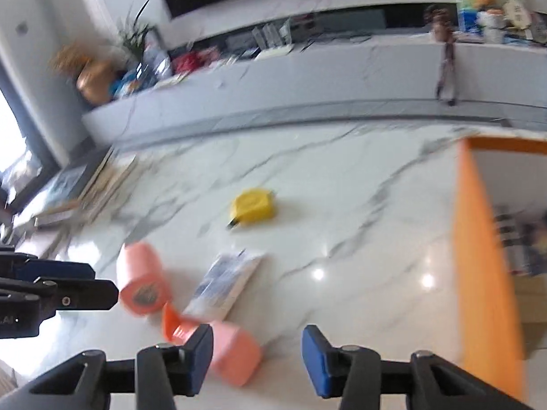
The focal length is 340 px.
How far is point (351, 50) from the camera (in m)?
1.40
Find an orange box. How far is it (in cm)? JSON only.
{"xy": [483, 264], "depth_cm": 18.7}
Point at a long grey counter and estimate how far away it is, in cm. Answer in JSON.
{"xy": [309, 85], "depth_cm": 162.5}
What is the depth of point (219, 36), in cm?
179.2
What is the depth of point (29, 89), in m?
1.99
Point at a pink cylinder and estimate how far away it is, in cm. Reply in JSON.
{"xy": [140, 283], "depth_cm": 34.5}
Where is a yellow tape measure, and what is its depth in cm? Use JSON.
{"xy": [252, 206], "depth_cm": 42.7}
